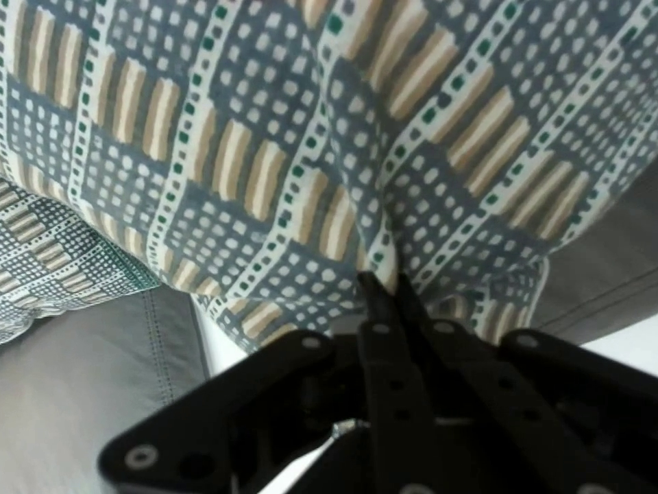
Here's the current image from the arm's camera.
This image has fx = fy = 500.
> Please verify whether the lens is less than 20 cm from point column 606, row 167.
yes
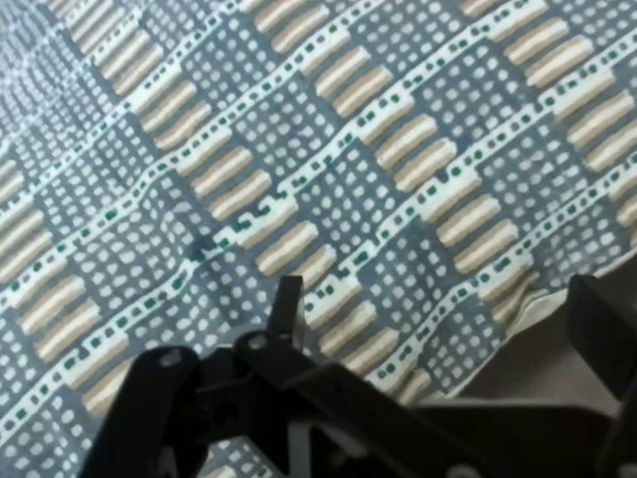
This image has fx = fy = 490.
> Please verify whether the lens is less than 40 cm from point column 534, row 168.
yes
